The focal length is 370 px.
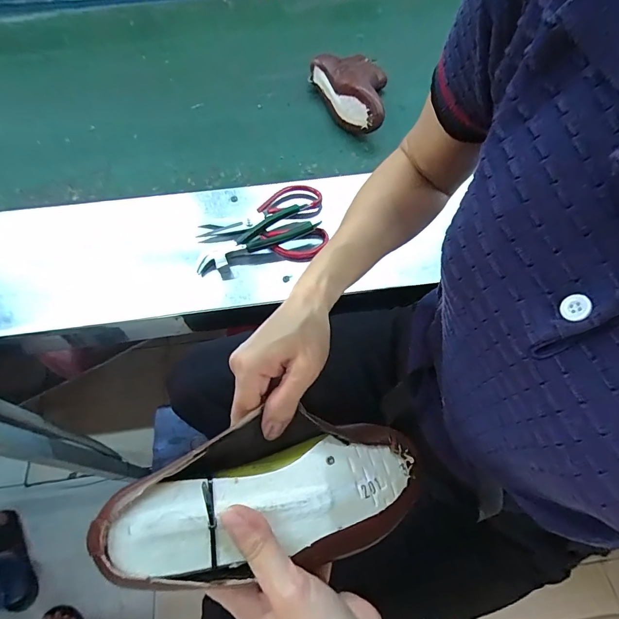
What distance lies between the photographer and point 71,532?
107.7cm

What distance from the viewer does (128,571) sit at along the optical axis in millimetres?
214

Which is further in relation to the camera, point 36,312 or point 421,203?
point 36,312

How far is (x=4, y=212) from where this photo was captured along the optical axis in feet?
1.98

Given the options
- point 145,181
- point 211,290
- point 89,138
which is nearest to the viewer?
point 211,290

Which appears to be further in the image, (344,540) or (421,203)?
(421,203)

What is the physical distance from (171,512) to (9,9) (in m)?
1.26

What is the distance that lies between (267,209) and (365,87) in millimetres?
317

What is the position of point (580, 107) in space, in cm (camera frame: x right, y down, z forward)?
(12.2, -9.1, 16.8)

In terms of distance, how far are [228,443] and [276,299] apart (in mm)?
287

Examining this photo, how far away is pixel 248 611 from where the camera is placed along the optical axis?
230mm

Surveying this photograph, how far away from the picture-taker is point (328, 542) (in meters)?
0.24

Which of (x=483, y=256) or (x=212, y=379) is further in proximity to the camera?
(x=212, y=379)

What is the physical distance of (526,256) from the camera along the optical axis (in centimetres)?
18.5

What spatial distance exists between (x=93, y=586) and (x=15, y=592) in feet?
0.59

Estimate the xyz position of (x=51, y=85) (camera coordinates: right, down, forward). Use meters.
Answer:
(-0.584, -0.507, 0.846)

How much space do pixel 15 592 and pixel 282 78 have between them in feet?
4.66

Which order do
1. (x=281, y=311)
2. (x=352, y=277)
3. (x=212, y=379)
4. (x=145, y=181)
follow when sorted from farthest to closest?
(x=145, y=181)
(x=212, y=379)
(x=352, y=277)
(x=281, y=311)

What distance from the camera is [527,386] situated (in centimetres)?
19.5

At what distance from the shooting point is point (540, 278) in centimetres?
18.3

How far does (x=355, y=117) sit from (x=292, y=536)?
2.255 feet

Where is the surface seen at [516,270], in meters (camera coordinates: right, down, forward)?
(0.104, -0.019, 0.189)

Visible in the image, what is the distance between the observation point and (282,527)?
0.25 meters
